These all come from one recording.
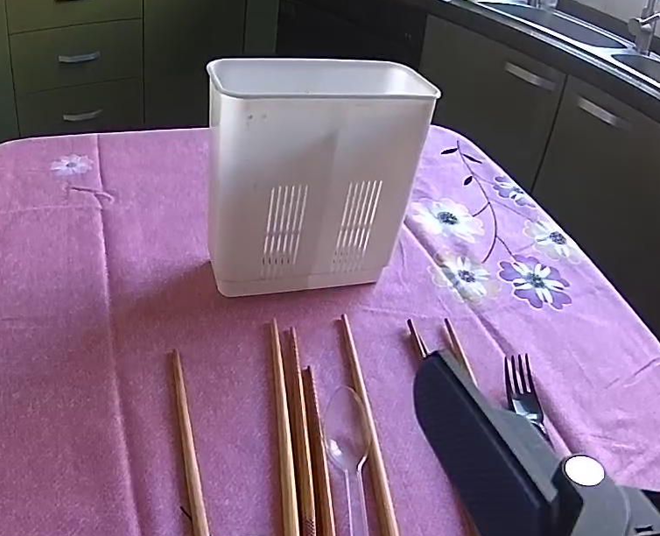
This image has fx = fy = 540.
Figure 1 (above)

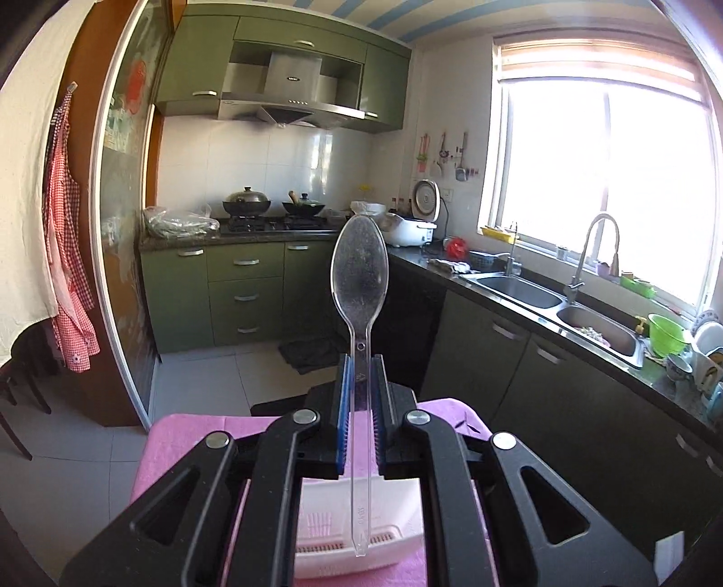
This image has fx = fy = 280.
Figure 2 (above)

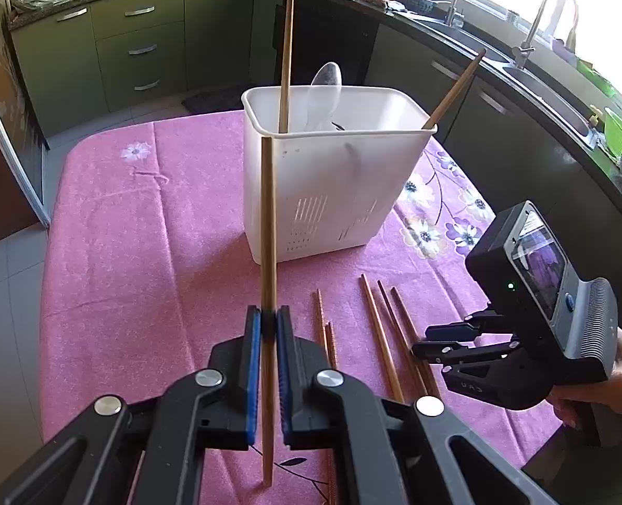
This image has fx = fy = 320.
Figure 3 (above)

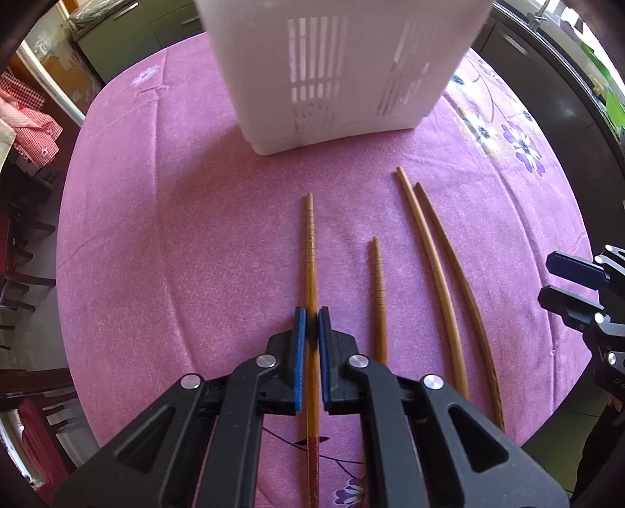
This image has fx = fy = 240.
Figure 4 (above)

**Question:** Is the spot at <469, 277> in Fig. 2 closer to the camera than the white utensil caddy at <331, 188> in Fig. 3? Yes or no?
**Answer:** no

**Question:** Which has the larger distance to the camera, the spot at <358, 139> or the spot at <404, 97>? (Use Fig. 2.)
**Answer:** the spot at <358, 139>

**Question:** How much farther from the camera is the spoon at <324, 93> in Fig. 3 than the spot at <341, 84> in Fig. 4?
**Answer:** 130 mm

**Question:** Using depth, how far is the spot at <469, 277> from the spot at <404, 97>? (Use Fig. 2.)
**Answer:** about 1587 mm

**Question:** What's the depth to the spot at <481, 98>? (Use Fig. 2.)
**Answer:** about 1292 mm

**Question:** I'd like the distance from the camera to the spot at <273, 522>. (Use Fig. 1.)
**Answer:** about 262 mm

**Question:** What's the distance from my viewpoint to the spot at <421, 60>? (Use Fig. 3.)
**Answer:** about 858 mm

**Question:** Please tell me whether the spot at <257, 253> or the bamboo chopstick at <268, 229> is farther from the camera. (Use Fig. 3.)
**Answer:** the spot at <257, 253>

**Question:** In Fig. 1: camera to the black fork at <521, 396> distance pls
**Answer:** about 354 mm

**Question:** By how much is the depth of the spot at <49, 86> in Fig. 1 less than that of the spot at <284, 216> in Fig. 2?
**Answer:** 373 mm

